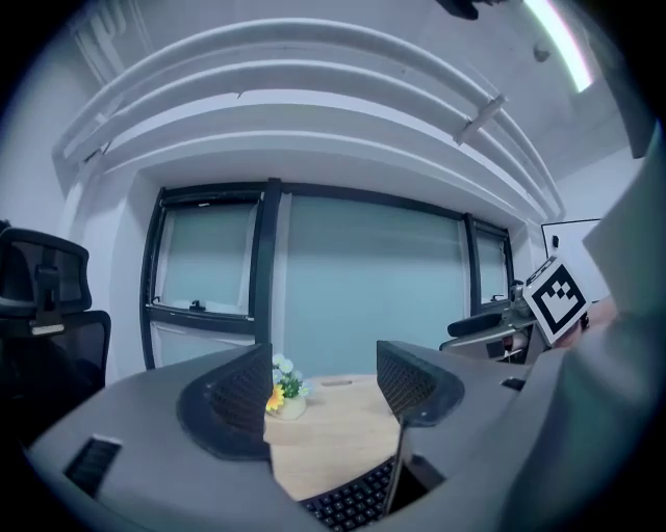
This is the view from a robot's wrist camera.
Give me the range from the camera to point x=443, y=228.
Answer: It's about 112.4 cm away.
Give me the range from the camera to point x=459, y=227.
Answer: It's about 115.2 cm away.
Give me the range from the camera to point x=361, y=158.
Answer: It's about 70.2 cm away.
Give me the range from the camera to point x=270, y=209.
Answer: It's about 86.6 cm away.
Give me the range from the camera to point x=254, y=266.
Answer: It's about 82.7 cm away.
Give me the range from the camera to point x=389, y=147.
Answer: It's about 75.8 cm away.
